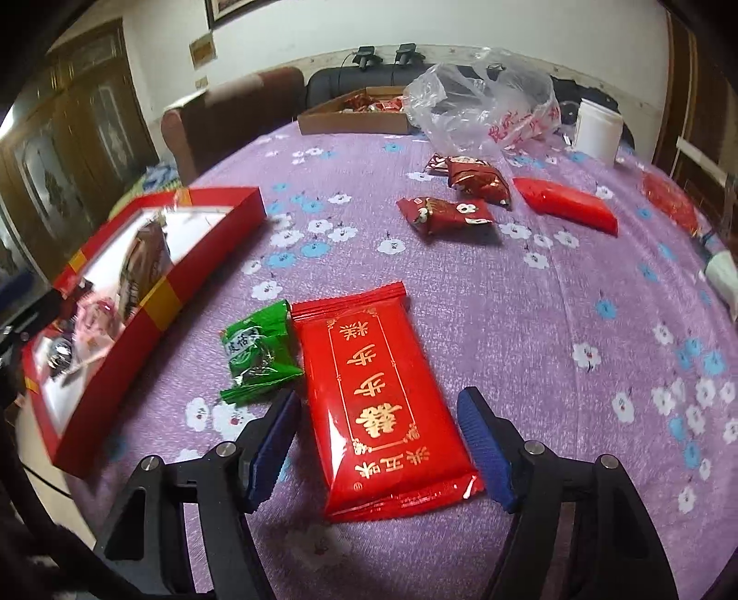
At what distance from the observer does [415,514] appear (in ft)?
0.303

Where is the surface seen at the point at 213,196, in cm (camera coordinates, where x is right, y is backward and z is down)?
(-16.0, -22.8, -11.9)

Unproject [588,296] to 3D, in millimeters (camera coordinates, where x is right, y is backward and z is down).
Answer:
(144, -153, -14)

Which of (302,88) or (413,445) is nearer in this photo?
(413,445)

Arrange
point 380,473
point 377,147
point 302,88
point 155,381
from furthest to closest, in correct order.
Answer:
1. point 302,88
2. point 377,147
3. point 155,381
4. point 380,473

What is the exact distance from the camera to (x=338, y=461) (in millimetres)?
95

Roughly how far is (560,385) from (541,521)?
9.4 cm

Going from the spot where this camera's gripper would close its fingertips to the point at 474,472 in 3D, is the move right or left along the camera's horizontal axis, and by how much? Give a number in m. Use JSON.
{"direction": "right", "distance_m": 0.036}

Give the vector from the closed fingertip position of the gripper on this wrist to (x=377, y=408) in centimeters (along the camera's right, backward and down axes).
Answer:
(0.0, 2.3, -0.1)

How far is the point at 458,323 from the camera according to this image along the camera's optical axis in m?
0.149

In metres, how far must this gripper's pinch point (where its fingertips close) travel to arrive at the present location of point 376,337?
0.027

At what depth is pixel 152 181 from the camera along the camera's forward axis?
4.533ft

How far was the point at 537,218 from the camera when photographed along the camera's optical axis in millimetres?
209

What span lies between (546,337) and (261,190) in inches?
11.80

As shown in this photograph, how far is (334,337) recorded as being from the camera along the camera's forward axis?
0.431 feet

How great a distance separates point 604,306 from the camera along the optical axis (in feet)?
0.482

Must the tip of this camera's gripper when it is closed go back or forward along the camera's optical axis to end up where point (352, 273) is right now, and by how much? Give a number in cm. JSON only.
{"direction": "forward", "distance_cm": 4.9}

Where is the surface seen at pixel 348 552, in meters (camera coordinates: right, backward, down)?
(-0.011, -0.083, 0.093)

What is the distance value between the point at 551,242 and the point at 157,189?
2.127 m

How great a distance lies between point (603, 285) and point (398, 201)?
17.5 cm

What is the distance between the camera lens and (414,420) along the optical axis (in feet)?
0.337

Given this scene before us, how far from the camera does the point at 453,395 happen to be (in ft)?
0.408

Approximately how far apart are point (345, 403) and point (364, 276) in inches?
3.53

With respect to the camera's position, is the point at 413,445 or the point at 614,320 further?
the point at 614,320

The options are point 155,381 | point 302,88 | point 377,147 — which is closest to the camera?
point 155,381

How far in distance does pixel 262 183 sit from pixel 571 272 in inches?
12.57

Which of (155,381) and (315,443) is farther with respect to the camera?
(155,381)
